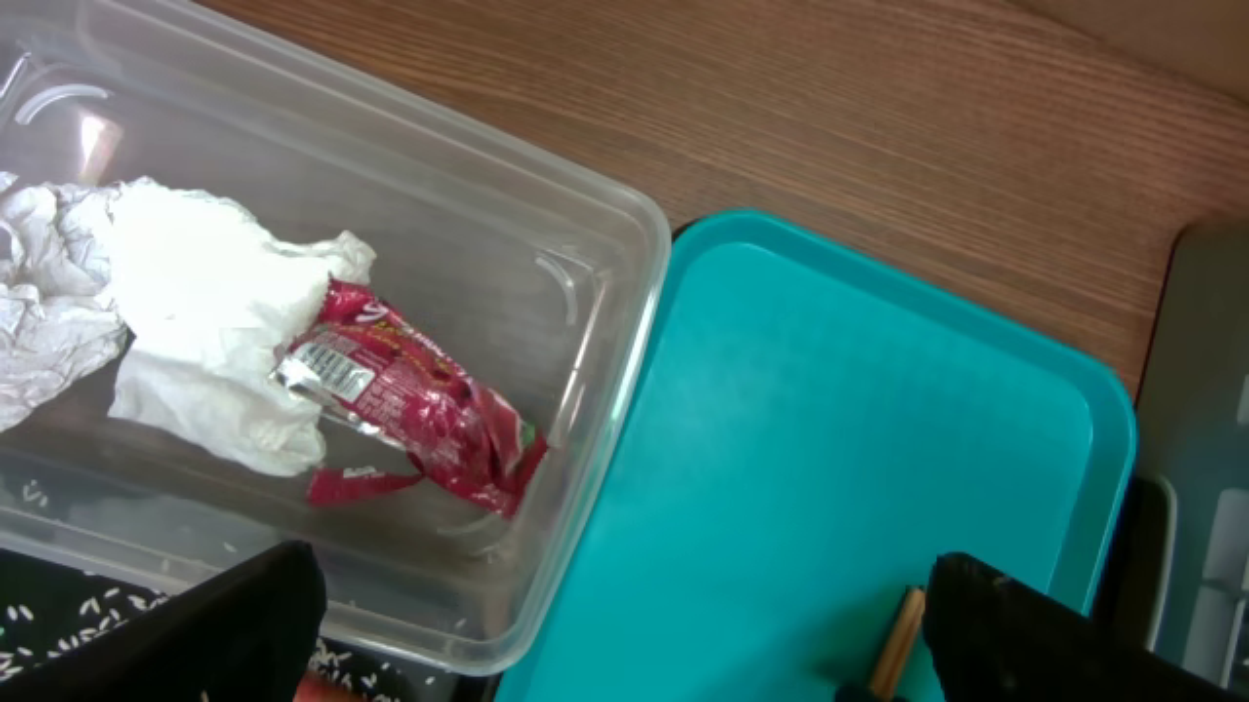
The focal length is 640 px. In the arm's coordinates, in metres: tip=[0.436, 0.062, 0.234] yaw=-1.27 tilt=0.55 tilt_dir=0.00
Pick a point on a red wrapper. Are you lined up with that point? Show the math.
Red wrapper: pixel (365, 363)
Where the gripper would land: (543, 448)
Error right in the picture ~ -0.074 m
Error up in the picture ~ 0.040 m
Picture right, in the arm's axes = (cos(yaw), sin(yaw)) = (cos(-1.27), sin(-1.27)) = (0.296, -0.955)
Picture up, in the arm's axes = (-sin(yaw), cos(yaw)) = (0.955, 0.296)
Move = error right * picture right + error up * picture up = -0.074 * (0.296, -0.955) + 0.040 * (0.955, 0.296) = (0.016, 0.083) m
Target = tip + move = (0.436, 0.062) + (0.016, 0.083) = (0.452, 0.145) m
Distance to move = sqrt(0.016**2 + 0.083**2) = 0.085 m
Lined up (within 0.02 m)? 0.085 >= 0.02, so no
